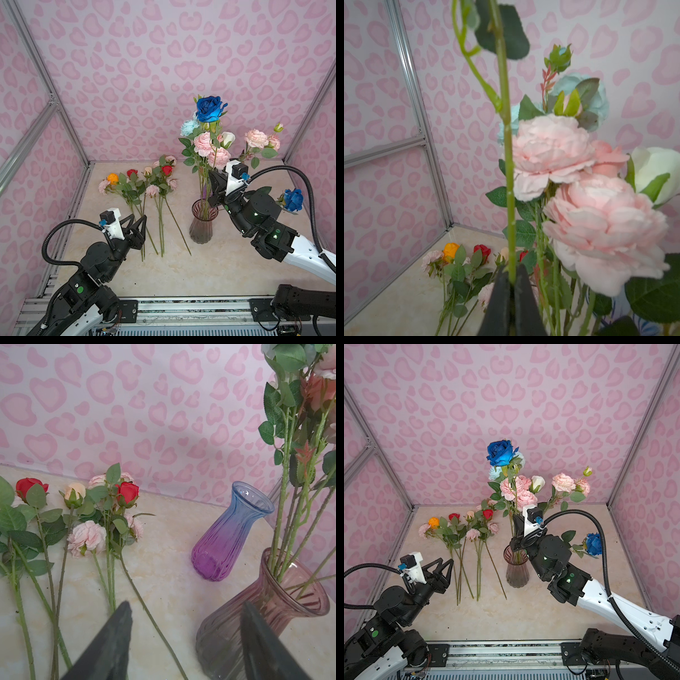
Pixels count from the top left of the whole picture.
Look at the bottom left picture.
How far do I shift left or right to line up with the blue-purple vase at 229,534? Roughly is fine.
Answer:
0.10 metres to the right, more or less.
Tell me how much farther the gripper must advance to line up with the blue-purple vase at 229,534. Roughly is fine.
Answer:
Something like 0.31 metres.
